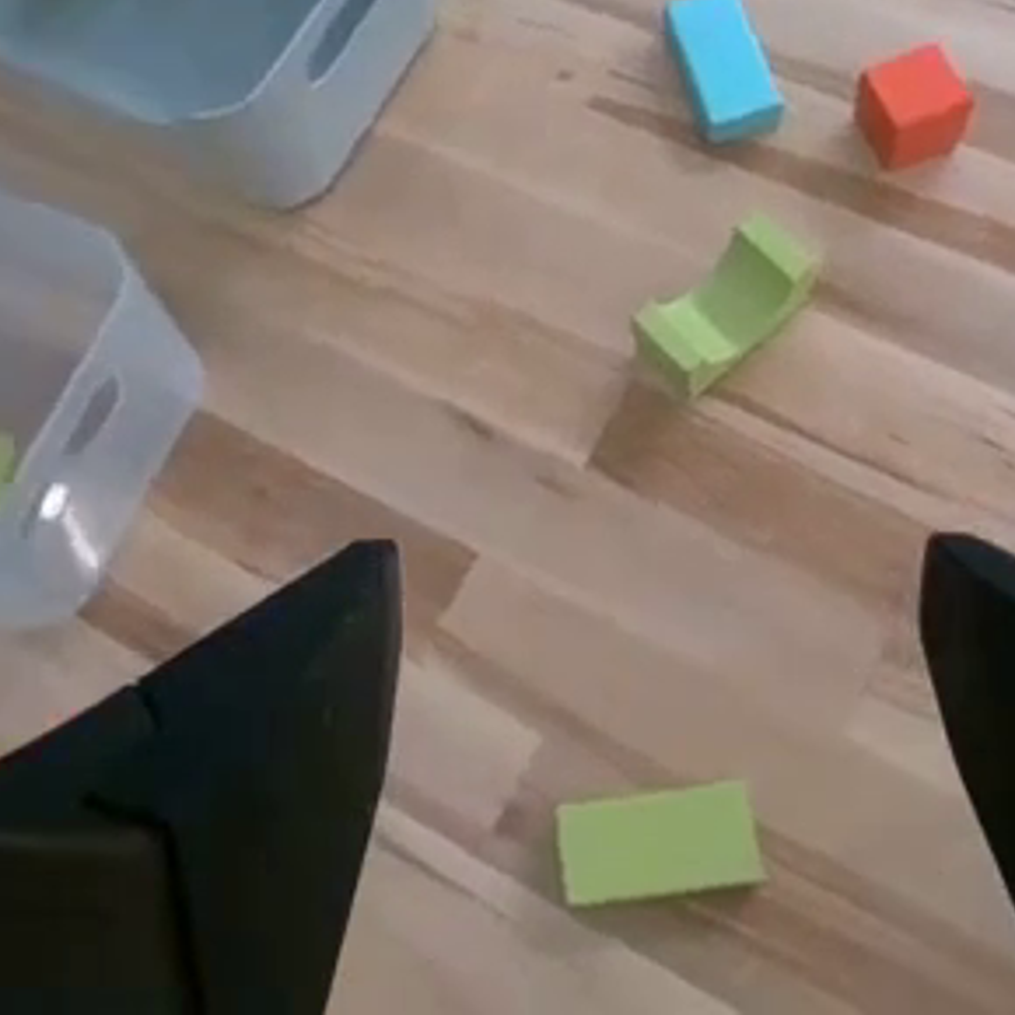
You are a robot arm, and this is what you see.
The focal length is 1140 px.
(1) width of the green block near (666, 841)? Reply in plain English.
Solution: Edge to edge, the green block near (666, 841) spans 2.8 centimeters.
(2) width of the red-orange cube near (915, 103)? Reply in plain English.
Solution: Edge to edge, the red-orange cube near (915, 103) spans 3.9 centimeters.
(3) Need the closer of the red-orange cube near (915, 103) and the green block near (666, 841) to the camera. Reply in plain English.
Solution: Looking at the red-orange cube near (915, 103) and the green block near (666, 841), the camera sits closer to the green block.
